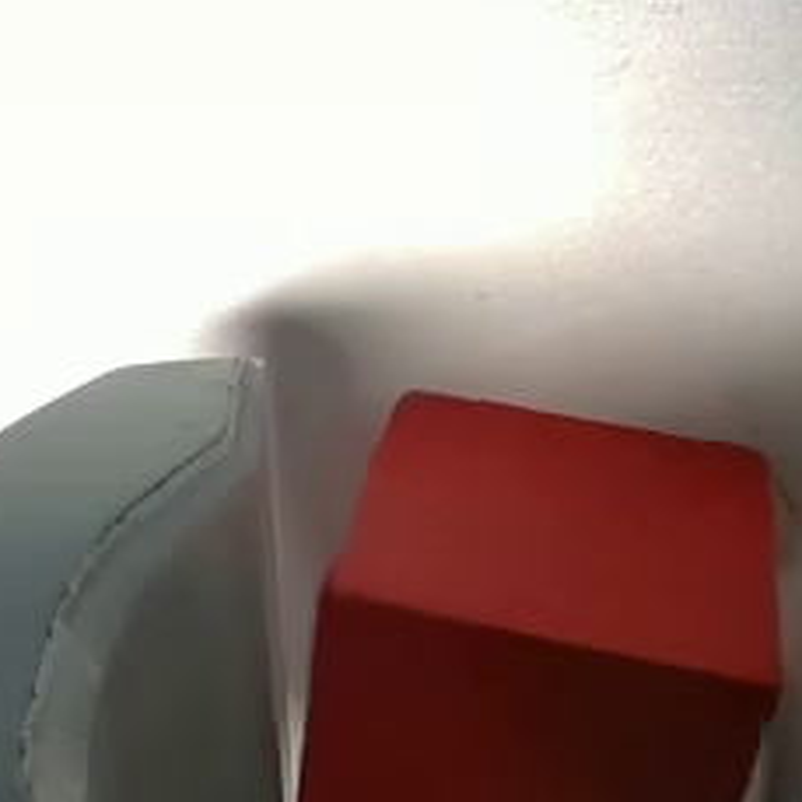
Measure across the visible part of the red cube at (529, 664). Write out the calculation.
Real size ~ 3.9 cm
Edge pixels: (315, 641), (774, 692)
Size in the image = sqrt((774 - 315)**2 + (692 - 641)**2) = 462 px
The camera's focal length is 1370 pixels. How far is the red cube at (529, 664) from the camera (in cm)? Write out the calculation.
Depth = focal length * real size / size in the image = 1370 * 3.9 / 462 = 11.6 cm
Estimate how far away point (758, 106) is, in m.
0.127
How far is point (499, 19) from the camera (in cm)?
13.0
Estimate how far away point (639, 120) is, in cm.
13.1
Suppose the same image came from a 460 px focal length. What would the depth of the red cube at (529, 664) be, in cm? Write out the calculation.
Depth = focal length * real size / size in the image = 460 * 3.9 / 462 = 3.9 cm
